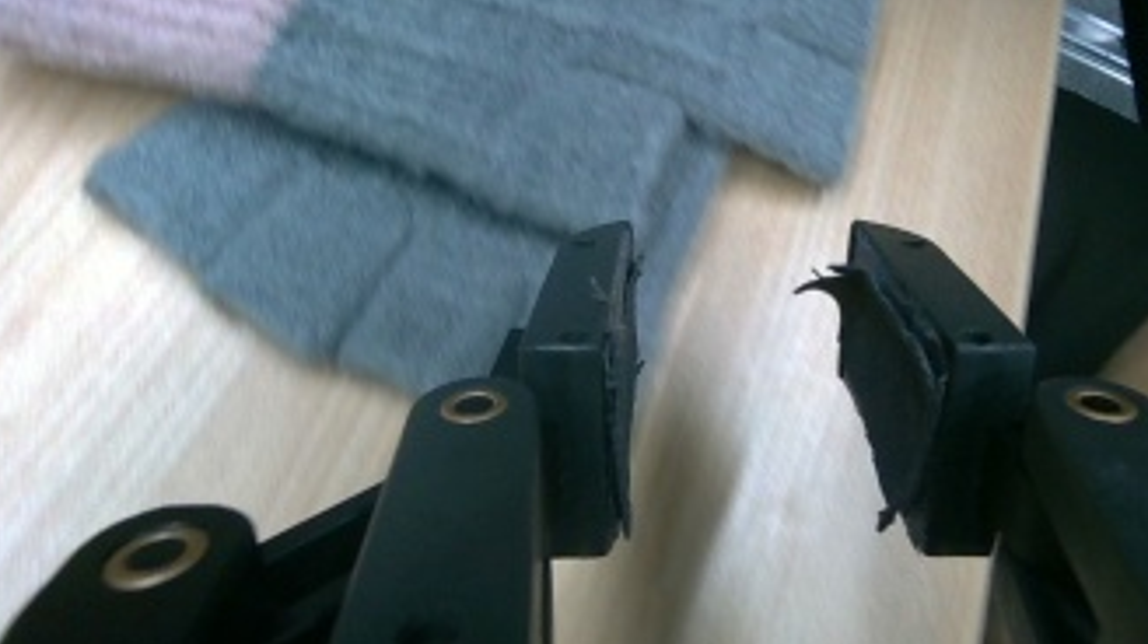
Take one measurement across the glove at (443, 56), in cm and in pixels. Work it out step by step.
Physical size ≈ 15.3 cm
Endpoints: (47, 56), (862, 56)
Size in the image = 862 - 47 = 815 px
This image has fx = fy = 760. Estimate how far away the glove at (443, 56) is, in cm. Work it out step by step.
Distance = focal length · physical size / size in the image = 760 · 15.3 / 815 = 14.3 cm
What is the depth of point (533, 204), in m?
0.134
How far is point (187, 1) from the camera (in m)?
0.131
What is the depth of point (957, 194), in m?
0.162
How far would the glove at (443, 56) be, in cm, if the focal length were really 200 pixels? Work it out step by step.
Distance = focal length · physical size / size in the image = 200 · 15.3 / 815 = 3.8 cm
